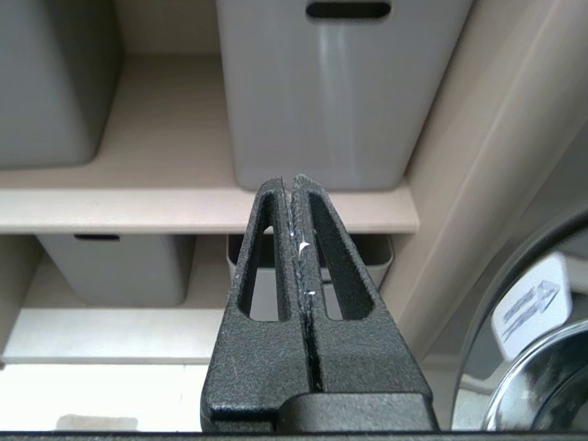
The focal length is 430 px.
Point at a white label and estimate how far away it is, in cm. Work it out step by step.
Pixel: (533, 307)
Opposite edges: (516, 281), (550, 329)
Apparent span = √((550 − 516)² + (329 − 281)²) = 59 px
True span ≈ 4.5 cm
Distance = focal length × true span / apparent span = 430 × 4.5 / 59 = 32.8 cm
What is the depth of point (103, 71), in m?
0.69
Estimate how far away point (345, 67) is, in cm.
44.0
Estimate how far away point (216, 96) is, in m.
0.76
